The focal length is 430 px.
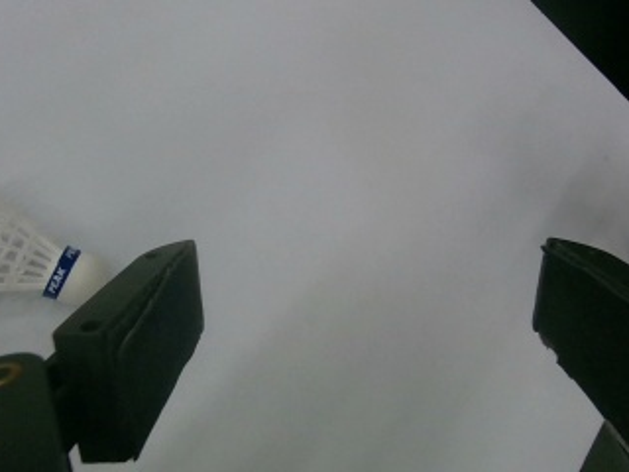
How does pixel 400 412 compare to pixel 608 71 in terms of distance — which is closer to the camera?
pixel 400 412

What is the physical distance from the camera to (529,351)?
0.286 metres

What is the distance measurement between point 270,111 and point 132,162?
0.093 m

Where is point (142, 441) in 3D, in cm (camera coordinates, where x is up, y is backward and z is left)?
(-3.4, -7.2, 2.9)

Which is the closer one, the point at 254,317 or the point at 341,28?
the point at 254,317

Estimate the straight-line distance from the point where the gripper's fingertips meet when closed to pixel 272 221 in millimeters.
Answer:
154

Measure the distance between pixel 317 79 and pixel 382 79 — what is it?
53 mm

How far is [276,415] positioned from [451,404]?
10.9 centimetres

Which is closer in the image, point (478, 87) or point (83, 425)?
point (83, 425)

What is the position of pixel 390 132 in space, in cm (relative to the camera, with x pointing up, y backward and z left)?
(7.5, -30.9, -5.5)

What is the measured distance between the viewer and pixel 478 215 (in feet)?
1.016

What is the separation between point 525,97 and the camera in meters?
0.363

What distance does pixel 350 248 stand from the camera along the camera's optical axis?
271mm

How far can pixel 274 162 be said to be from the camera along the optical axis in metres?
0.274

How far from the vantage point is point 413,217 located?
0.293 m

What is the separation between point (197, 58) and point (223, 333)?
179 mm

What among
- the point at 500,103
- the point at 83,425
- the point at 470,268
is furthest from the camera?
the point at 500,103

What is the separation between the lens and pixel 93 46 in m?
0.262

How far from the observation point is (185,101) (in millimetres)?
270

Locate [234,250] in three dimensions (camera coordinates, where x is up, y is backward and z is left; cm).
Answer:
(-0.9, -24.9, 4.6)

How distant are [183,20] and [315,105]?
104 mm

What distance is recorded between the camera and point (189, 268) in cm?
9.2

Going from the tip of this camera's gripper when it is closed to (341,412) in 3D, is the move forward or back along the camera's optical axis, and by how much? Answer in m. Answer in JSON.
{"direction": "forward", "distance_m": 0.125}

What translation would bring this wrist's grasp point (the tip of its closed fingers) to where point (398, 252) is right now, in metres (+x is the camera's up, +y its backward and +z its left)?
(-0.004, -0.167, -0.042)

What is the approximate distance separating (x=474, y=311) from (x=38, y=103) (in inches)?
11.58

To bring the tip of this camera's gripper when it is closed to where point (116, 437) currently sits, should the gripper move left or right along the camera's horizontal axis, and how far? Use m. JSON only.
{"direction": "left", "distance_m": 0.044}

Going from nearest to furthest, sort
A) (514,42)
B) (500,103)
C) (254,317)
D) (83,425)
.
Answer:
(83,425), (254,317), (500,103), (514,42)
